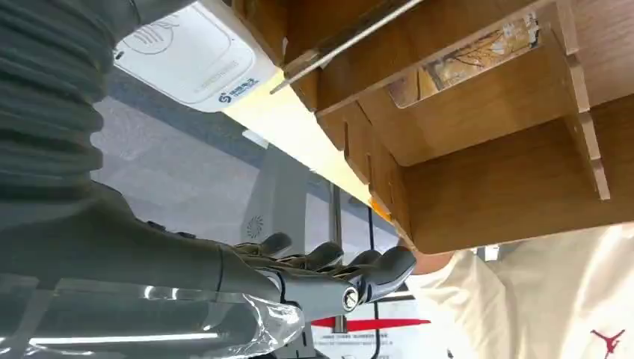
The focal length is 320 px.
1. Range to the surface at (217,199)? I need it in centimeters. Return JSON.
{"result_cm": 228.5}
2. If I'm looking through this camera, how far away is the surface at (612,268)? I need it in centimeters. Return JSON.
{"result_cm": 54.6}
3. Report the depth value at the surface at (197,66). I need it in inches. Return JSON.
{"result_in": 8.1}
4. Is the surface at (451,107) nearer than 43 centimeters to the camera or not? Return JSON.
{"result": true}
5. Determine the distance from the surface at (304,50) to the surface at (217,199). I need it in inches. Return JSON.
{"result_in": 89.3}
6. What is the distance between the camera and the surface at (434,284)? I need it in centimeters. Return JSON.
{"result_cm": 60.1}
